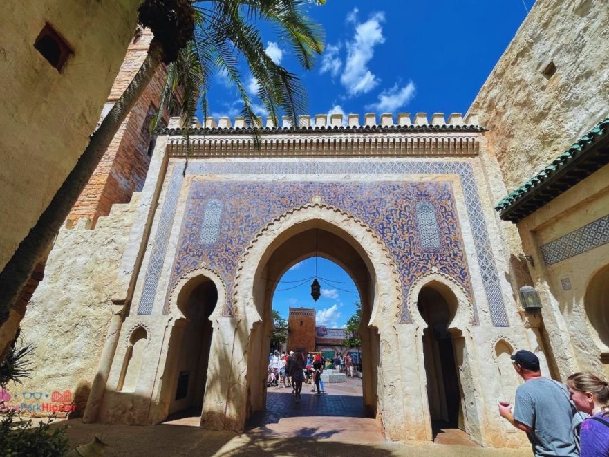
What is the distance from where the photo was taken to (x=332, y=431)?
18.2ft

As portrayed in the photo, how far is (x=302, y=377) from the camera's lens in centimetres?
914

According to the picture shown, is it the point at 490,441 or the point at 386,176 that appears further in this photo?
the point at 386,176

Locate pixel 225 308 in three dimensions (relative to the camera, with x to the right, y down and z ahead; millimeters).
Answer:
(-1533, 1540, 5956)

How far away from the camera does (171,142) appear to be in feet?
24.5

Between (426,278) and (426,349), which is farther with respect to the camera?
(426,349)

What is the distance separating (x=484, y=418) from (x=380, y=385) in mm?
1682

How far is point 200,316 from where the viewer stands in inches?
301

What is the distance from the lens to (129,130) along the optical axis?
8.68 metres

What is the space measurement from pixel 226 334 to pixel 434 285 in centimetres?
411

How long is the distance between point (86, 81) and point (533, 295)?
21.5 feet

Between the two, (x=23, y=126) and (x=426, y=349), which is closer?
(x=23, y=126)

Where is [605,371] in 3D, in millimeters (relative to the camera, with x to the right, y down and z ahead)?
(3896, 1851, 4019)

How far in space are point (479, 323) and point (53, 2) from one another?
6853 mm

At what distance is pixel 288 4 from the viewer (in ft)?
15.1

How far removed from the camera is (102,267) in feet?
21.0

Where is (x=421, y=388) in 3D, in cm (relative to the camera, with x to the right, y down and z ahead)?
(199, 273, 527)

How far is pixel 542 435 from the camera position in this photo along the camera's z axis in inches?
80.1

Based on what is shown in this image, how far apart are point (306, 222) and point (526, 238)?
4036mm

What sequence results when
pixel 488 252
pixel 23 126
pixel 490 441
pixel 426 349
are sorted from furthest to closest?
pixel 426 349 > pixel 488 252 > pixel 490 441 > pixel 23 126

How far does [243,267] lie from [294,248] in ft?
7.89

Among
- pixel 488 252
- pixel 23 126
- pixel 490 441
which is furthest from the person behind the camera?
pixel 488 252

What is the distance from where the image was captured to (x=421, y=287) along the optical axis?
5895mm
